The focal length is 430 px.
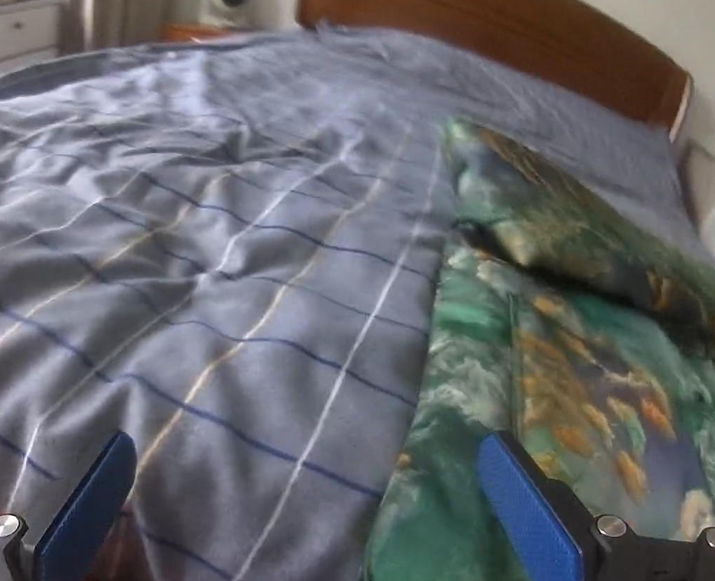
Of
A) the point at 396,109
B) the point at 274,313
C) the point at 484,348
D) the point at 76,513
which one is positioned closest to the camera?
the point at 76,513

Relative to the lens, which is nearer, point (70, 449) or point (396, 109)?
point (70, 449)

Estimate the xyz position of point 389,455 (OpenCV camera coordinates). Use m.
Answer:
(0.013, 0.063, 0.160)

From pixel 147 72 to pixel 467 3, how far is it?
5.070 feet

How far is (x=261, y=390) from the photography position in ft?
0.542

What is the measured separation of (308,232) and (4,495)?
0.754 feet

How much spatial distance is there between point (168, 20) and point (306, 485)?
98.89 inches

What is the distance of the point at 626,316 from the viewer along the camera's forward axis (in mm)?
318

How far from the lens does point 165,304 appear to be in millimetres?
204

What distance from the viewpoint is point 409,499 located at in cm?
12.1

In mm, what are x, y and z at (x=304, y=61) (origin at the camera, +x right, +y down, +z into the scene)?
(-96, -466, 792)

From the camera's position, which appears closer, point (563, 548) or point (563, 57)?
point (563, 548)

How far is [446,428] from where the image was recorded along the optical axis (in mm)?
147

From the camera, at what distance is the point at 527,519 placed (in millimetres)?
80

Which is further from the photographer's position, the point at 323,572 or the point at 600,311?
the point at 600,311

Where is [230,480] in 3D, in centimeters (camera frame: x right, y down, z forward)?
(-4.2, 6.5, 13.4)

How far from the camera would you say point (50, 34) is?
1270 millimetres

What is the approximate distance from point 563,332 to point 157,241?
0.242 meters

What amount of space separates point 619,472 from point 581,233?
0.229 meters

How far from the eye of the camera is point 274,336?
0.643ft

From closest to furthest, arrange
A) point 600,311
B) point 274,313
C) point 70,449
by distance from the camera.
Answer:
point 70,449
point 274,313
point 600,311

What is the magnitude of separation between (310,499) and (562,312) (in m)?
0.193

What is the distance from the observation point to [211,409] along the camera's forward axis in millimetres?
150
